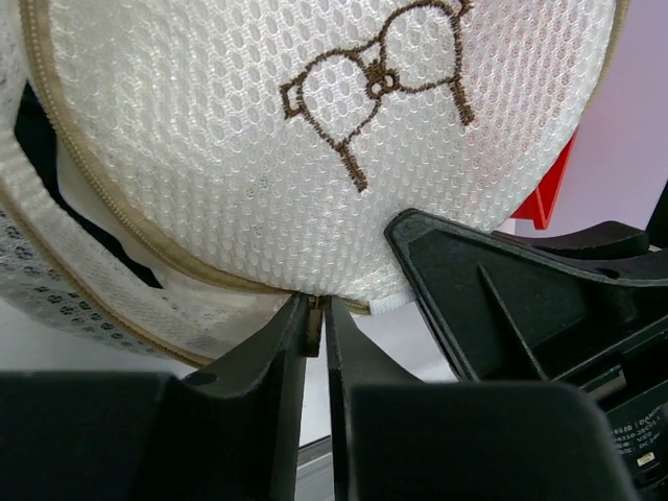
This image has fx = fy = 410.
Subtracting the depth of the spot at pixel x=209, y=119 from that of the spot at pixel x=237, y=277 gives 29 millimetres.
Subtracting the depth of the spot at pixel x=237, y=139 from that of the spot at pixel x=660, y=323 gives 32 millimetres.
Subtracting the depth of the spot at pixel x=309, y=19 from that of the spot at pixel x=353, y=230 gives 32 millimetres.
The photo places the spot at pixel x=50, y=85 at a depth of 93 millimetres.
Going straight from the spot at pixel x=237, y=139 to the spot at pixel x=660, y=323 covers 151 millimetres.
